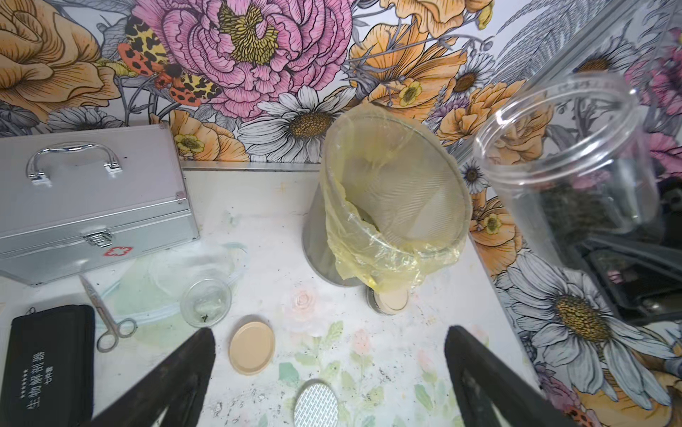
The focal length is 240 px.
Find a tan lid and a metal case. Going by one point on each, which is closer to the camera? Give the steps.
Tan lid: pixel (252, 344), depth ≈ 43.4 cm
Metal case: pixel (88, 212), depth ≈ 33.2 cm
Comparison: 33.2 < 43.4
Answer: metal case
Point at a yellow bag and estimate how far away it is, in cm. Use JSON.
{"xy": [391, 184], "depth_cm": 55.0}
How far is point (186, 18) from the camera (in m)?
0.361
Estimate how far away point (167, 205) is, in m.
0.375
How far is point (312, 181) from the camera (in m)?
0.673
